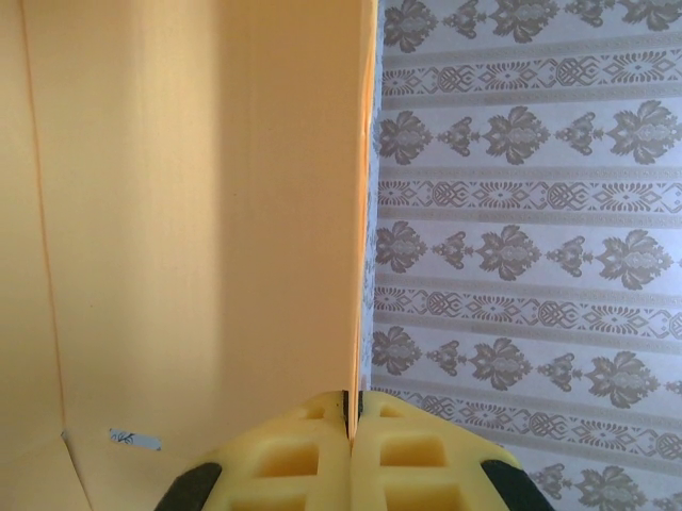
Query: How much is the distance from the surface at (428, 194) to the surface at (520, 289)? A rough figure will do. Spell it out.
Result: Sixteen centimetres.
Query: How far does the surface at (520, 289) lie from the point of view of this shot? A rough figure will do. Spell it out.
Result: Fifty-one centimetres.
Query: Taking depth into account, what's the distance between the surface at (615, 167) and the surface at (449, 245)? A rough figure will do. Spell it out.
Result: Twenty centimetres.
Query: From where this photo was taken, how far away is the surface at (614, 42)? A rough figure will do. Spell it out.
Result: Forty-six centimetres.
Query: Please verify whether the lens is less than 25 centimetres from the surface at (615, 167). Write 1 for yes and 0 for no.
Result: 0
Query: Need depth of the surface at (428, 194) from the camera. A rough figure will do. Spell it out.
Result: Fifty-three centimetres.
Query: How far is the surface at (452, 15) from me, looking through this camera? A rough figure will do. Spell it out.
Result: Fifty-one centimetres.
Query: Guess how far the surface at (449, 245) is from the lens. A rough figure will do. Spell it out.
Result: Fifty-three centimetres.
